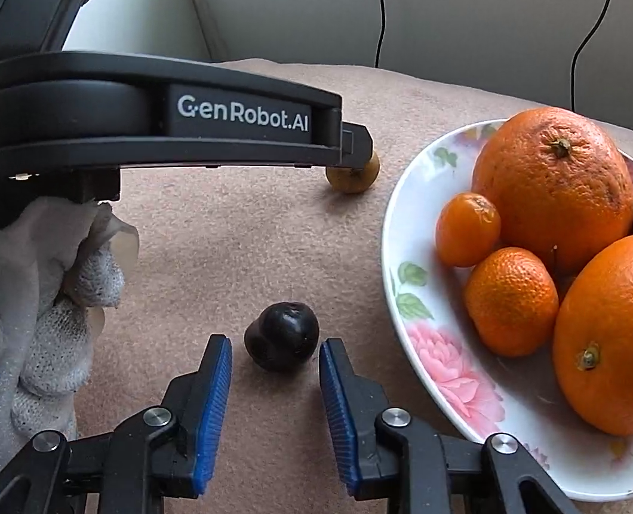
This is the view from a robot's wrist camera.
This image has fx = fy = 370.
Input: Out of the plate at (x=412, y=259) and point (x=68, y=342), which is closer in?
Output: That's point (x=68, y=342).
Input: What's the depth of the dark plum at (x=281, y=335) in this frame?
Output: It's 0.123 metres away.
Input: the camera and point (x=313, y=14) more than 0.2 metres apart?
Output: yes
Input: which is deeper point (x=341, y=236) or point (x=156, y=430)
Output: Looks like point (x=341, y=236).
